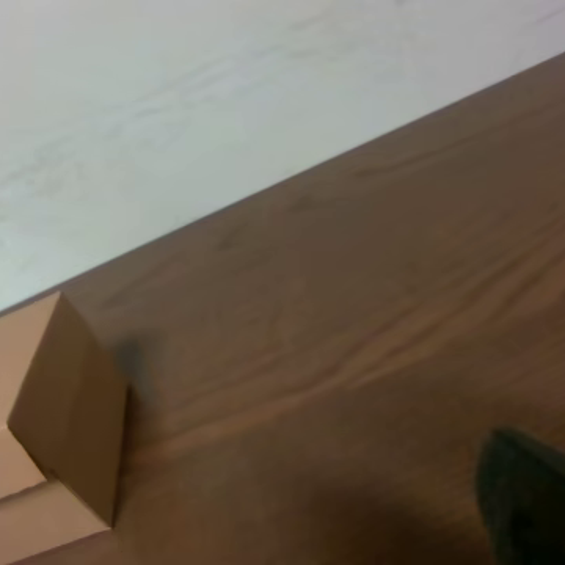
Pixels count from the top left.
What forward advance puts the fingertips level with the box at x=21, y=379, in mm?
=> Approx. 164 millimeters
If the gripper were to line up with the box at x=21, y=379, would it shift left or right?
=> Left
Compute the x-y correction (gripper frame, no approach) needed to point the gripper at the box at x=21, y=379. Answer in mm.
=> 119 millimeters left and 98 millimeters down
